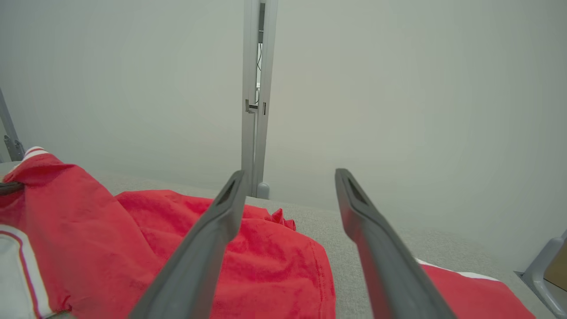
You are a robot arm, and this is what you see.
checking depth order, the garment near (266, 265) or the surface at (115, 34) nearer the camera?
A) the garment near (266, 265)
B) the surface at (115, 34)
A
How far apart, point to point, are the garment near (266, 265) and the surface at (482, 135)?
A) 0.65 meters
B) 0.42 meters
A
Who is nearer to the camera, the surface at (232, 66) or the surface at (63, 146)?
A) the surface at (232, 66)
B) the surface at (63, 146)
A
Estimate the camera's range to the surface at (128, 20).
A) 0.32 meters
B) 0.17 meters
C) 0.59 meters
C
How far is the surface at (239, 71) from where the picture was taken?
A) 0.60 meters
B) 0.16 meters
C) 0.25 meters
D) 0.38 meters
A
